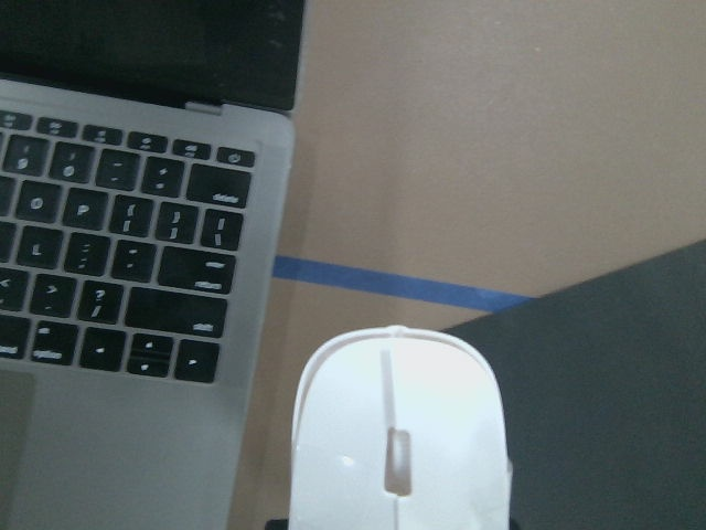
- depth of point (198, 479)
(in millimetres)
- 214 millimetres
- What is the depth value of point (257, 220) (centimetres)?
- 22.7 centimetres
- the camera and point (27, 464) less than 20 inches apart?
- yes
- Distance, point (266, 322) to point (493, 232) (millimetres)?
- 114 millimetres
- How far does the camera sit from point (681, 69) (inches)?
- 10.2 inches
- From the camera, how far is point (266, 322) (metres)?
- 0.229 metres
